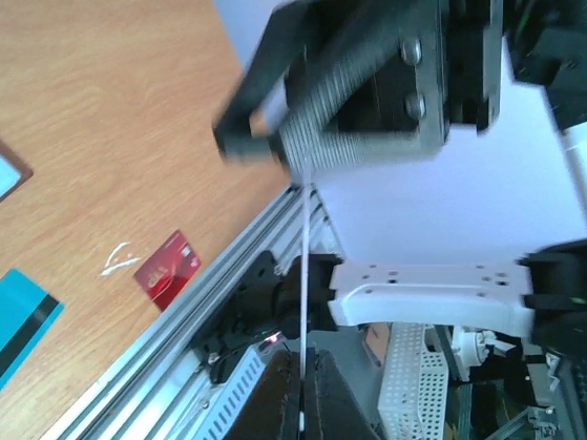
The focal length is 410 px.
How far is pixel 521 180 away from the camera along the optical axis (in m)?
0.63

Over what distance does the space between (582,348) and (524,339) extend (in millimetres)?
45

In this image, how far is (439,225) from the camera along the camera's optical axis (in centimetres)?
72.9

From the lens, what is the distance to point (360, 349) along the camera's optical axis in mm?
798

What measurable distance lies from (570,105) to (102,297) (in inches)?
15.67

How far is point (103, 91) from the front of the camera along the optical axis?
0.43m

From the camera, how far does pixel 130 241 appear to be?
16.76 inches

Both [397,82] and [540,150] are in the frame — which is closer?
[397,82]

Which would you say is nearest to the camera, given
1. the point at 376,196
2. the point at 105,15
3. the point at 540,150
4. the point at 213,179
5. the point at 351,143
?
the point at 351,143

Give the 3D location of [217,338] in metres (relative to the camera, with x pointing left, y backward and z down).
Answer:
(0.090, -0.488, 0.141)

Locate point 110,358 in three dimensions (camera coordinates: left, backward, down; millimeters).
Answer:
(171, -383, 130)

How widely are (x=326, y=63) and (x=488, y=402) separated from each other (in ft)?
12.83

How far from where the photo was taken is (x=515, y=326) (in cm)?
37.4

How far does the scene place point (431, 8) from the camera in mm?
148

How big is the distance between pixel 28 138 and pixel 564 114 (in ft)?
1.33

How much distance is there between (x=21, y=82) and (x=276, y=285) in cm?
33.1

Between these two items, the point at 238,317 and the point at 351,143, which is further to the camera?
the point at 238,317

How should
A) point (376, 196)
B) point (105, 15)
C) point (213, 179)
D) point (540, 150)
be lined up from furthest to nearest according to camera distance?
point (376, 196) > point (540, 150) > point (213, 179) > point (105, 15)

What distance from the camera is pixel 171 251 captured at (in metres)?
0.47

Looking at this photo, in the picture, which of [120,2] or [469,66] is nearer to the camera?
[469,66]

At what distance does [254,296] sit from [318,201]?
12.74 inches

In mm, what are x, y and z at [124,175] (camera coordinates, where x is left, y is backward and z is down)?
(178, -435, -46)

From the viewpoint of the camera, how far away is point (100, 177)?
1.346 ft
